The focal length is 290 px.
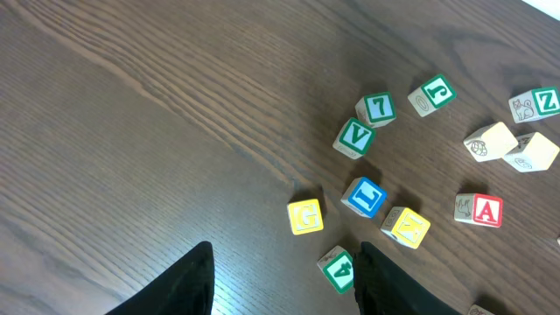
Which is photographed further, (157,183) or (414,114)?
(414,114)

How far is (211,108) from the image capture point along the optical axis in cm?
31.9

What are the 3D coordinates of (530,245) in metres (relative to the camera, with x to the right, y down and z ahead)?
(0.272, 0.096, 0.309)

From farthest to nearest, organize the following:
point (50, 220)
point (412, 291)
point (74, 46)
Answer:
point (74, 46) → point (50, 220) → point (412, 291)

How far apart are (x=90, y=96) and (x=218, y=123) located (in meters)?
0.147

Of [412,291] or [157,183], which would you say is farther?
[157,183]

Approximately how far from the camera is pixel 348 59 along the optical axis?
0.333 metres

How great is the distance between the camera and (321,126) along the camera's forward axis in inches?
12.60

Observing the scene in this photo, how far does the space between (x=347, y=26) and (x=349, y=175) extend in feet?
0.586

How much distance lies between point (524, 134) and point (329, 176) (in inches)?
9.29

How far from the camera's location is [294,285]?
294mm

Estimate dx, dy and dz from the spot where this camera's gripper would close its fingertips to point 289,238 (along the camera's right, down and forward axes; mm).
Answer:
(8, 51, 206)

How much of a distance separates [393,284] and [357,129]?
0.237 meters

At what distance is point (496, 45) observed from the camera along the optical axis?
343 mm

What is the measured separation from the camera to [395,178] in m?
0.314

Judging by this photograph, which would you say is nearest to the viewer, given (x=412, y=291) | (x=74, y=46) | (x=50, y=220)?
(x=412, y=291)

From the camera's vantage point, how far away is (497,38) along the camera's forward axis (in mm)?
345

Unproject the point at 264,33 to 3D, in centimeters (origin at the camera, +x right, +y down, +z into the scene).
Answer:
(-2.1, -14.6, 33.5)

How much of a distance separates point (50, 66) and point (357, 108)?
351 millimetres

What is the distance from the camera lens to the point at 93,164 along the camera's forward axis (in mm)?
305

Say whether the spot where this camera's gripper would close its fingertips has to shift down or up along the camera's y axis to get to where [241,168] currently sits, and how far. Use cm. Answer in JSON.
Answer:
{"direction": "up", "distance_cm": 2.2}

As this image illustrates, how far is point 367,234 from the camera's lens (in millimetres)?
304

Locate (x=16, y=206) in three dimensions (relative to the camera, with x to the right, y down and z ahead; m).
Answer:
(-0.281, 0.052, 0.297)

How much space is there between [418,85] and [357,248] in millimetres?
200

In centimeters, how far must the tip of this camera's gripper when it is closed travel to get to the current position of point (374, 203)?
20.6

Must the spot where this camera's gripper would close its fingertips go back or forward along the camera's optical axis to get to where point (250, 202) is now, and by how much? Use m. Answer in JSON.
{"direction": "forward", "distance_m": 0.210}

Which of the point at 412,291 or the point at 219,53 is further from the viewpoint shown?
the point at 219,53
